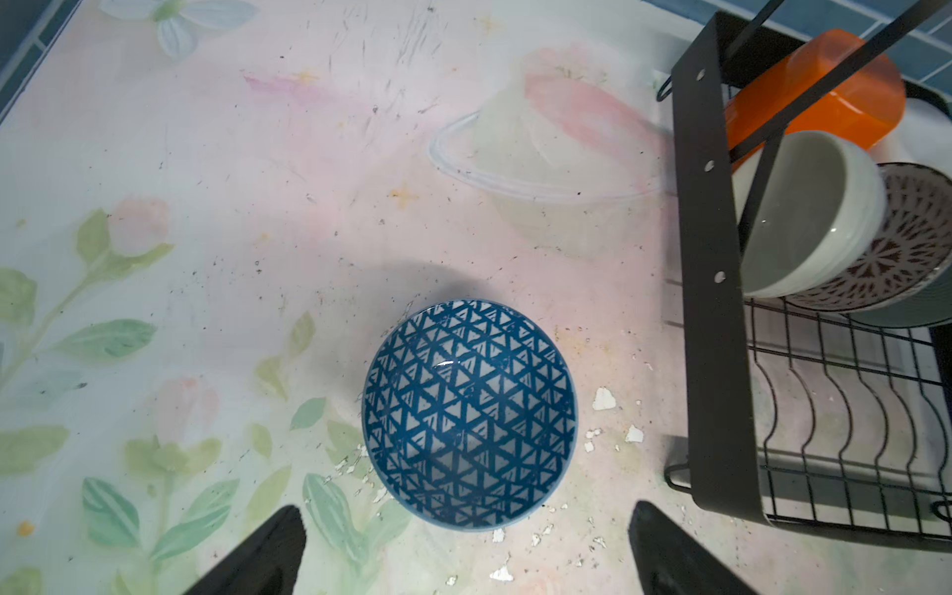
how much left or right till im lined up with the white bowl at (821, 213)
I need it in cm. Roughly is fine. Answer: 23 cm right
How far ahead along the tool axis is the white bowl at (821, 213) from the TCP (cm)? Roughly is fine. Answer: about 16 cm
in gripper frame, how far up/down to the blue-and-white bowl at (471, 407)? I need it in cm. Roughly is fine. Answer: 7 cm down
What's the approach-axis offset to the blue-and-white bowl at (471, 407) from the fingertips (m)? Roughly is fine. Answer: about 0.12 m
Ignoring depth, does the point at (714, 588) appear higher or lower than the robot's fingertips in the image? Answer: lower
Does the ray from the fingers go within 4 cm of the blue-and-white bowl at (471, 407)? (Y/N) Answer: N
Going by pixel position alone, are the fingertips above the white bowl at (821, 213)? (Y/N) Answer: N
